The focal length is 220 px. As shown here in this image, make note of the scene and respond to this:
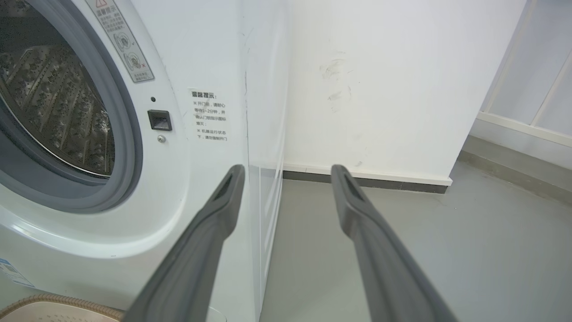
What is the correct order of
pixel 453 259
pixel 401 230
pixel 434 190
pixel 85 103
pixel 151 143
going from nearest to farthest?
1. pixel 151 143
2. pixel 85 103
3. pixel 453 259
4. pixel 401 230
5. pixel 434 190

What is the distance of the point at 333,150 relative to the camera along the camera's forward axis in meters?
0.891

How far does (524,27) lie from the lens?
0.968 metres

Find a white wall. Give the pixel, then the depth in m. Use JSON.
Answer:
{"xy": [384, 67], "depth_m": 0.721}

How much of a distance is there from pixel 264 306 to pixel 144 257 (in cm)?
32.2

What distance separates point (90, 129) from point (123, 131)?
0.427 meters

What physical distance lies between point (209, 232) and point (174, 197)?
0.808 ft

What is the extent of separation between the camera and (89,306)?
364mm

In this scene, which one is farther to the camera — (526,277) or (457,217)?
(457,217)

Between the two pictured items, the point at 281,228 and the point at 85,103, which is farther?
the point at 281,228

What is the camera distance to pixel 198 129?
0.217 metres

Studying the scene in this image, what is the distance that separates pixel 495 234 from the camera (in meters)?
0.726

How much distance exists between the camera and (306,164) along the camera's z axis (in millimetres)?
940

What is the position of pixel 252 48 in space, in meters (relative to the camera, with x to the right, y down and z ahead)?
(-0.030, -0.102, 0.204)

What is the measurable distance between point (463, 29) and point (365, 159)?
20.16 inches

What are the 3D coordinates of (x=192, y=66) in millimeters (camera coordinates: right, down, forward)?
(-79, -78, 188)

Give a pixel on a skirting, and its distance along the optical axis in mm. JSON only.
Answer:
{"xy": [371, 176], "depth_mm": 912}

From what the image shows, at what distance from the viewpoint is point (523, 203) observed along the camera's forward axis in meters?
0.864

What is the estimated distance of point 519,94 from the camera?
3.531ft
